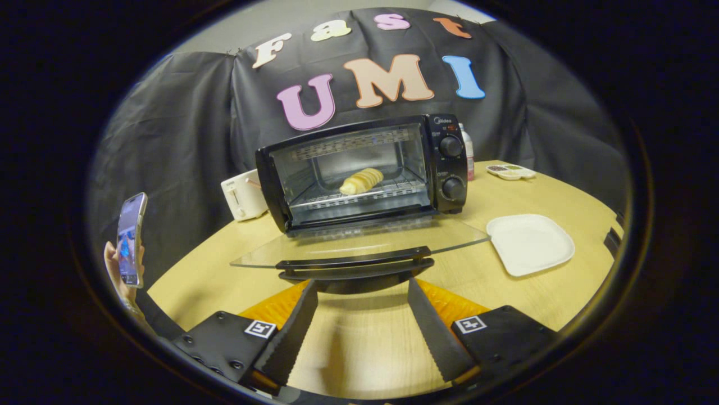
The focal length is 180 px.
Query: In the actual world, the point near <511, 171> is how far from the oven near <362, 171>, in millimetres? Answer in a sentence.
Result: My estimate is 533 millimeters.
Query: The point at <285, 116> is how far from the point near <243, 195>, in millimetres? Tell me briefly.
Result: roughly 509 millimeters
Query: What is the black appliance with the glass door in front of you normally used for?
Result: It is normally used for toasting, baking or heating food.
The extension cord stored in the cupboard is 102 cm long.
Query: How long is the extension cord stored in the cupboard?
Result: The extension cord is 102 cm long.
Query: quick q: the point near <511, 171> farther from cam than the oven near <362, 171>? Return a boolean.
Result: True
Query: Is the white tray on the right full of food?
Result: No, it's empty.
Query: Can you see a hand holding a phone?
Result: Yes, on the left.
